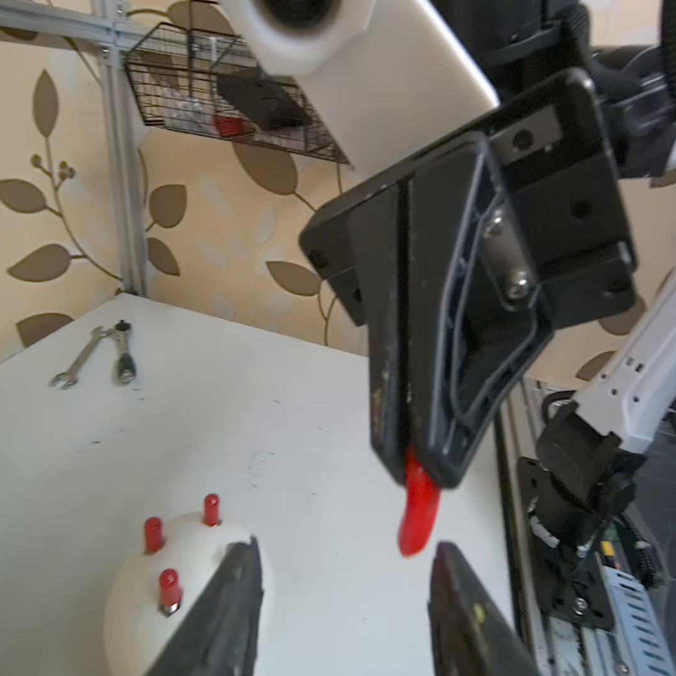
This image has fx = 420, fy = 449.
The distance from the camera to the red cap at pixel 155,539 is twenty-nine centimetres.
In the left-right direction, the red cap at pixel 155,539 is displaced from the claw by thirteen centimetres to the left.
